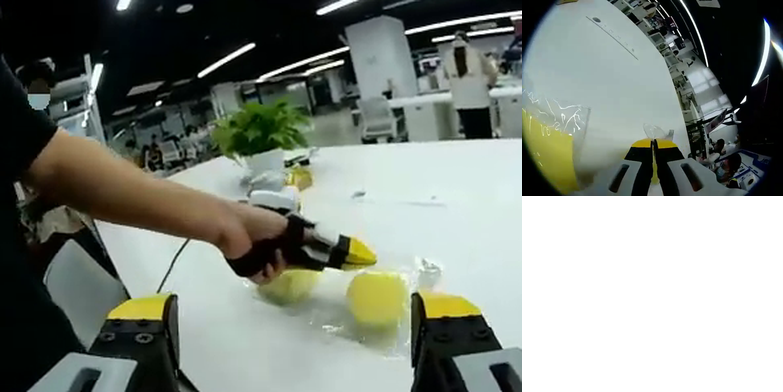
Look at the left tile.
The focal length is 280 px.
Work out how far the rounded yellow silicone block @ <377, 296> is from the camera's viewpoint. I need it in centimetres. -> 30.4 centimetres
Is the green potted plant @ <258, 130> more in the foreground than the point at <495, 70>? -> Yes
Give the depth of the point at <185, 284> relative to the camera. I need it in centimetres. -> 54.6 centimetres
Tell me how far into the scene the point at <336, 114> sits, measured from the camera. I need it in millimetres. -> 5216 millimetres
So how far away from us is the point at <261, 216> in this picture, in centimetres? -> 33.4 centimetres
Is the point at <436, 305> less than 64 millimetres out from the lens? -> No
